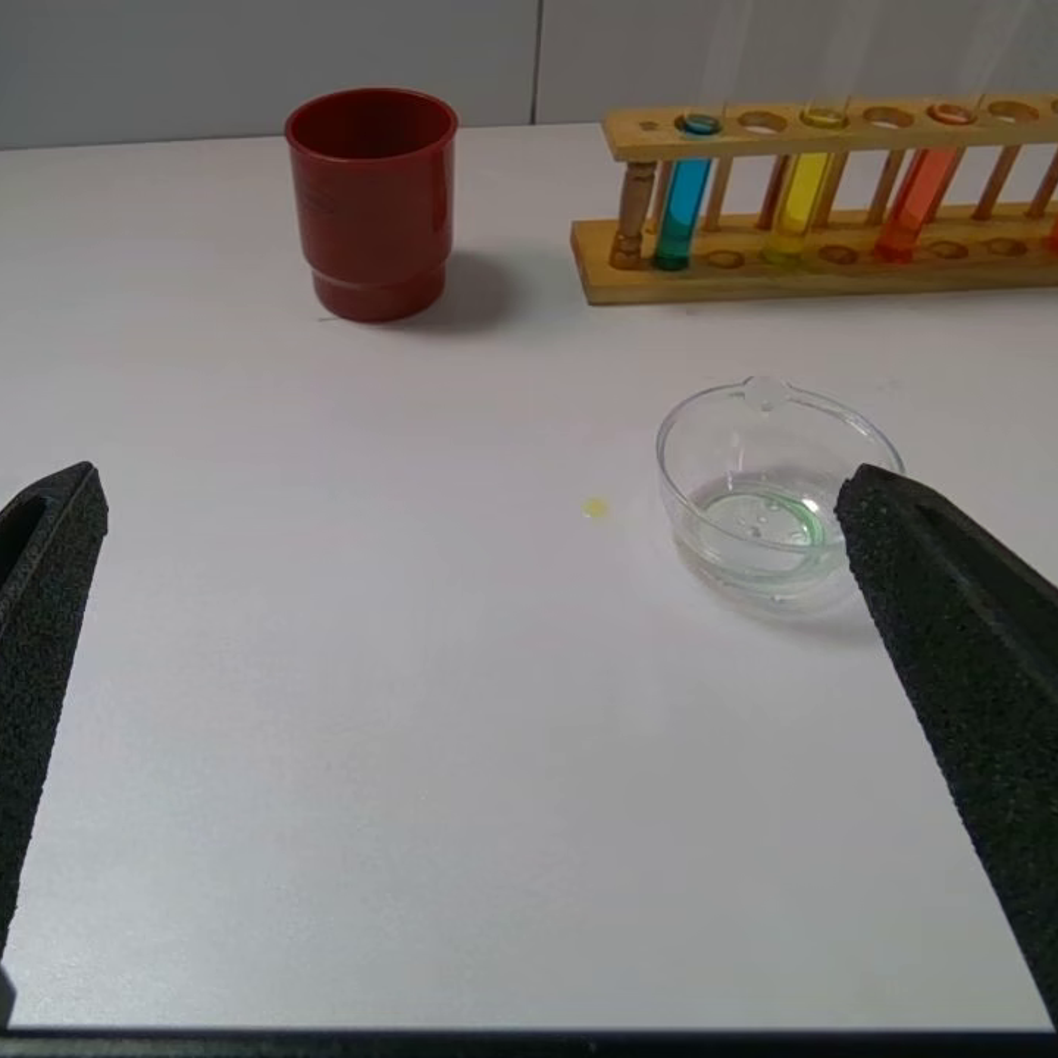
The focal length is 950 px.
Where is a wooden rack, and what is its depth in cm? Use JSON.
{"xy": [982, 237], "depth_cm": 49.6}
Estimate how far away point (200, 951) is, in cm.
27.7
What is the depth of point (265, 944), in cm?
27.7
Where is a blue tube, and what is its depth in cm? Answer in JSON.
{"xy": [694, 171], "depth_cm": 44.9}
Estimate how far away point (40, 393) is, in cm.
45.3
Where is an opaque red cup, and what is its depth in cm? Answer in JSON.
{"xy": [375, 134], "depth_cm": 48.4}
